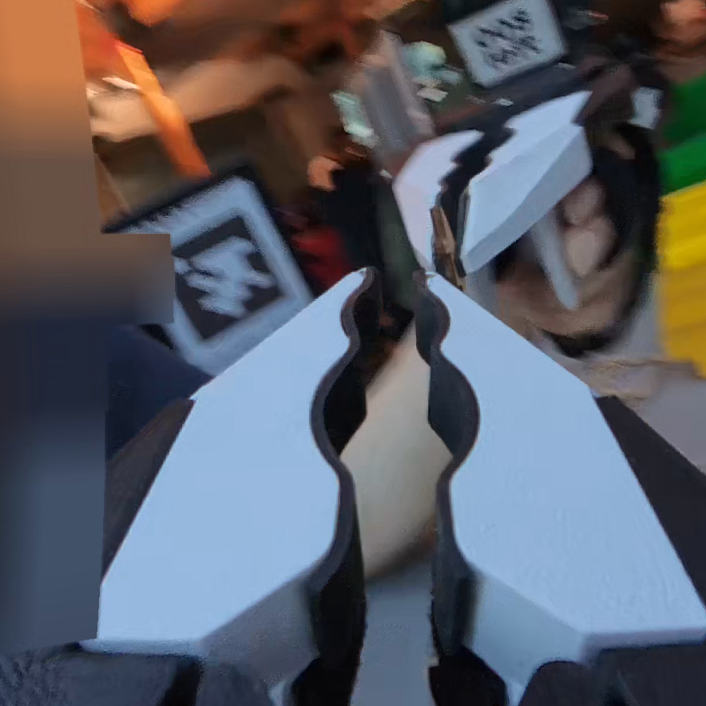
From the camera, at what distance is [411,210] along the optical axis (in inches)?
7.38

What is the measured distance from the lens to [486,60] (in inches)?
10.67

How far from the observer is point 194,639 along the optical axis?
0.067 m

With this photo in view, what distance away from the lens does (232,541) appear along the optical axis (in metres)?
0.076

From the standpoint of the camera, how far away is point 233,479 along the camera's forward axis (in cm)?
8.4

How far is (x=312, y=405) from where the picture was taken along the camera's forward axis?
95mm

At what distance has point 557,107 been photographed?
20.9cm

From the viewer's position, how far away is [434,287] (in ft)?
0.401
